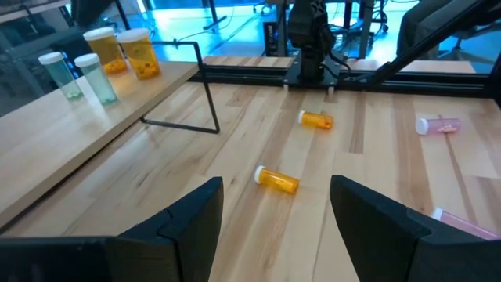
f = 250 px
From the gripper camera's point of view, where exactly is the pink pill bottle? Please answer with x, y, z in cm using the axes x right, y up, z forward.

(30.1, 3.1, 43.1)

